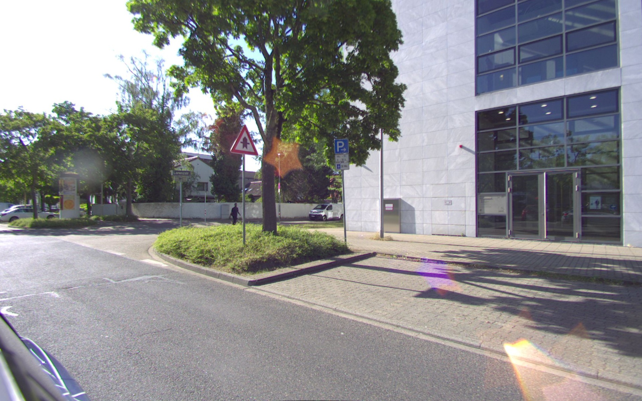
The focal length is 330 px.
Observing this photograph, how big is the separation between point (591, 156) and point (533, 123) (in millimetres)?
19132

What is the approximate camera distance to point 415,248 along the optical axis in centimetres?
1043

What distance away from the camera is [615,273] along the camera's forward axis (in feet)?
21.5

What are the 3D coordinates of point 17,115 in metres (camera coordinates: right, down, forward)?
(-22.87, -6.26, 25.58)

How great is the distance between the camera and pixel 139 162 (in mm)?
25590

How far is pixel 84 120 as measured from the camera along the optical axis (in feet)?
89.2

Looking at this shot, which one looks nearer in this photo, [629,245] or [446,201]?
[629,245]

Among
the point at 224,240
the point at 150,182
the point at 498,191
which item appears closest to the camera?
the point at 224,240

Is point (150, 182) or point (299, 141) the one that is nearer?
point (299, 141)

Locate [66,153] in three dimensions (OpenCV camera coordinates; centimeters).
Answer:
(-1744, -313, 2333)

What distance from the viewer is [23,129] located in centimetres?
2361

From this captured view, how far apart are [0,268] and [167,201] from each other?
2700cm

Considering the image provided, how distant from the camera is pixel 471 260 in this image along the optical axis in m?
8.23

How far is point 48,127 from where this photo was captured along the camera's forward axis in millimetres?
27127

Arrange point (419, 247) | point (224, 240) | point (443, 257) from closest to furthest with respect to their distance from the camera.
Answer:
point (443, 257) → point (224, 240) → point (419, 247)

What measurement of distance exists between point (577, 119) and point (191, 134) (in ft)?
133

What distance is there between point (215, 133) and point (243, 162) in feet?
15.8

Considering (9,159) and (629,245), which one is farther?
(9,159)

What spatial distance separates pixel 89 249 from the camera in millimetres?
11476

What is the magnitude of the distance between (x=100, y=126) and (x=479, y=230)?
26526 millimetres

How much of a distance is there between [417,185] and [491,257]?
746cm

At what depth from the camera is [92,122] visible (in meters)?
26.8

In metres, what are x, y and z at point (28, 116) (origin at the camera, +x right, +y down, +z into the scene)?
(-22.18, -6.19, 25.70)
